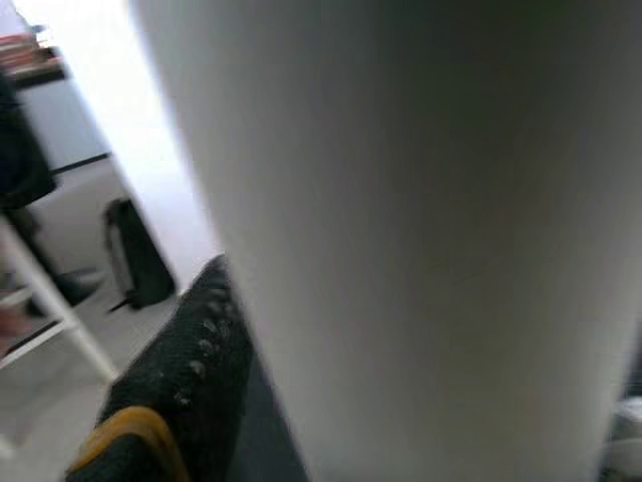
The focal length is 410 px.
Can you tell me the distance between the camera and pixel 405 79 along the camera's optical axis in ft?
0.133

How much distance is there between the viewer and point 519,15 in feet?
0.130

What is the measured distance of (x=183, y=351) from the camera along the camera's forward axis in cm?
6.4

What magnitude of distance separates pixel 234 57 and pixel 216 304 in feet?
0.144

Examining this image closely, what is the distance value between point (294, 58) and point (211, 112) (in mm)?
13

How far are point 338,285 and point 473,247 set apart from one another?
0.055ft

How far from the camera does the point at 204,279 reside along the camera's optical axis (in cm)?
8.4

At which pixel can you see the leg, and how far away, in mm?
[421, 231], 46 mm

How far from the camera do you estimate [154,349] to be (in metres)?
0.066

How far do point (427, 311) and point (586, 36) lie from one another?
0.034m

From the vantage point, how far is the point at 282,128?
45mm

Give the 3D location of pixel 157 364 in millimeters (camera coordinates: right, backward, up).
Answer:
(-25, -63, -20)

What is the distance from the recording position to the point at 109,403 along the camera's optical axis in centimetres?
6.1

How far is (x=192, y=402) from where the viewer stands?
0.061 meters

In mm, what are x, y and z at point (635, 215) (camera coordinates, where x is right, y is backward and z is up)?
(37, -47, 3)
